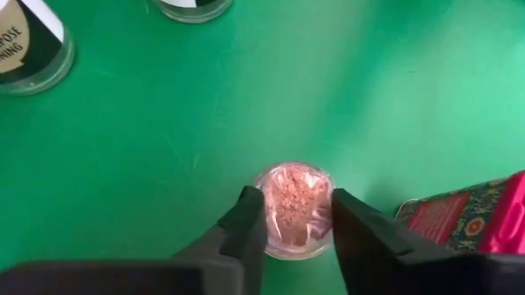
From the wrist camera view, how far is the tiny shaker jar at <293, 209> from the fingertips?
0.5 centimeters

